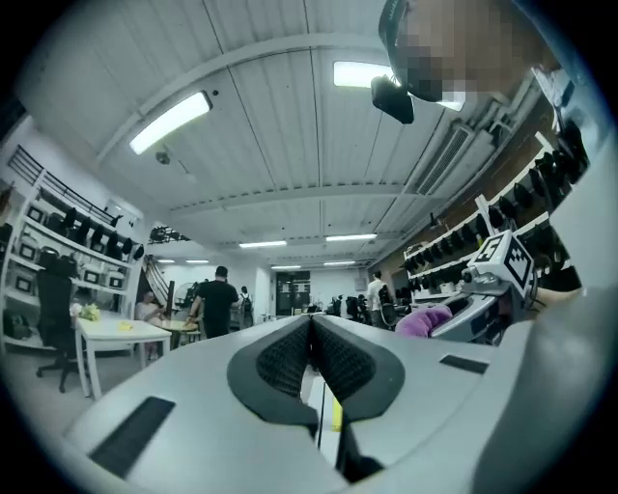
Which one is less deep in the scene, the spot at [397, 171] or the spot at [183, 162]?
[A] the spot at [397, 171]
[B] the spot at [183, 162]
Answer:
[B]
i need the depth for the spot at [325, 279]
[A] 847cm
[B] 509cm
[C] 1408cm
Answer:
[B]
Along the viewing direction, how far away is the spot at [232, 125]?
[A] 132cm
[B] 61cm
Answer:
[A]
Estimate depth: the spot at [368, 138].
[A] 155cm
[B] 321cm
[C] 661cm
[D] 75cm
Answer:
[A]
